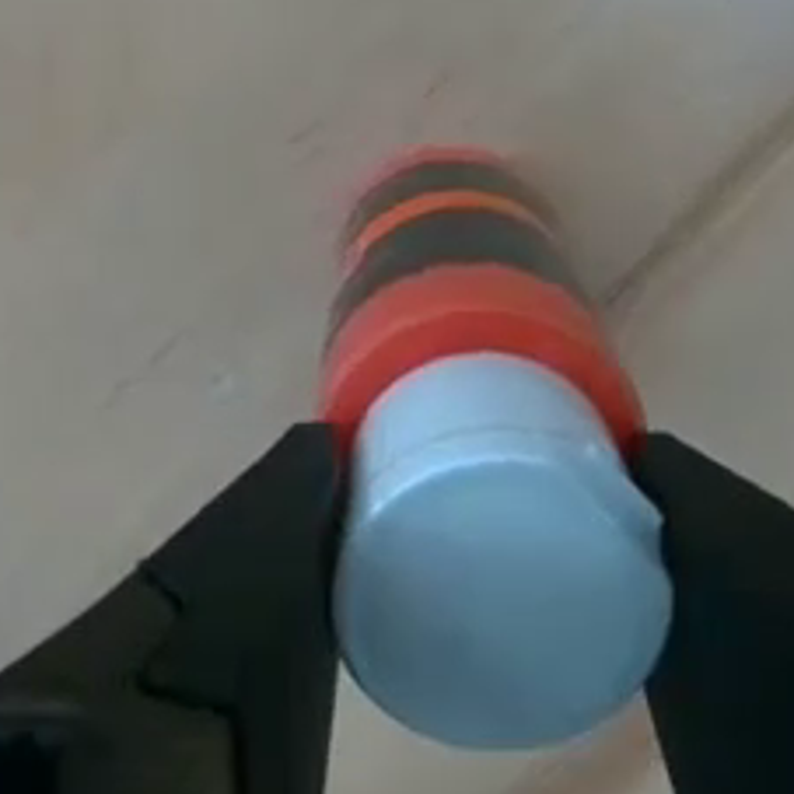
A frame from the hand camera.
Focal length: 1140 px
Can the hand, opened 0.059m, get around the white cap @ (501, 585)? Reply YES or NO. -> YES
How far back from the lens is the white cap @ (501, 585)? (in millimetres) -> around 87mm
